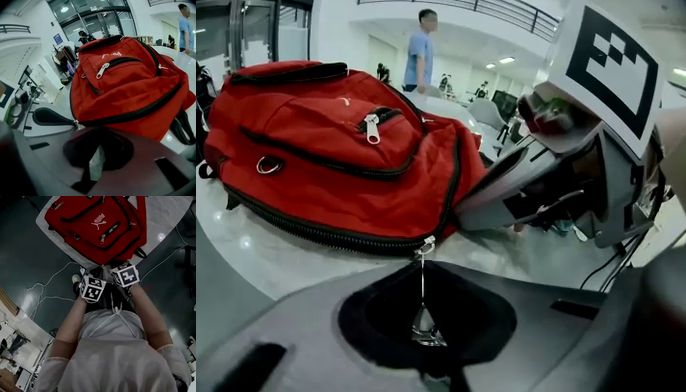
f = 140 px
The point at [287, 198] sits 9 cm from the camera.
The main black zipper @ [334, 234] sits 9 cm from the camera.
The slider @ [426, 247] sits 13 cm from the camera.
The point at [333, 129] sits 11 cm from the camera.
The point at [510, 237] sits 17 cm from the camera.
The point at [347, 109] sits 13 cm from the camera.
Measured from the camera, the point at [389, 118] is 16 cm away.
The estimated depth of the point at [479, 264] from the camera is 13 cm.
